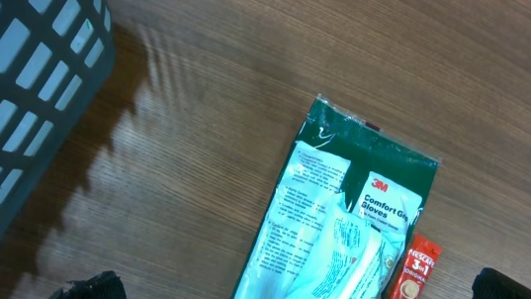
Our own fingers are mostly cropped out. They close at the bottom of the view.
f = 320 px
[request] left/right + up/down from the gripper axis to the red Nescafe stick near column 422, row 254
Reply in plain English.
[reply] It's 110 millimetres right and 128 millimetres down in the gripper's frame.
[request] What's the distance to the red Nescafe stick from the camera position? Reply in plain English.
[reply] 303 millimetres from the camera.
